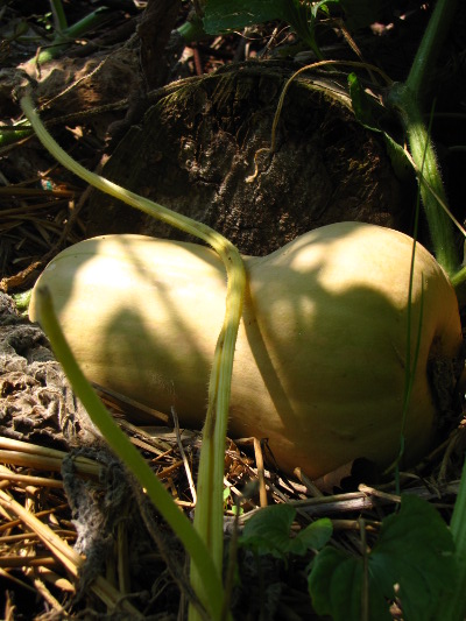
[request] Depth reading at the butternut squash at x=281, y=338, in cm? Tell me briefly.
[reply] Depth: 52.7 centimeters.
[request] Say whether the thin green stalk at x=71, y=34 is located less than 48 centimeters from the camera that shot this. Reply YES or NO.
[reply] NO
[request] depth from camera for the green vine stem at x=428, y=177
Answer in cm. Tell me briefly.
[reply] That's 59.7 centimeters.
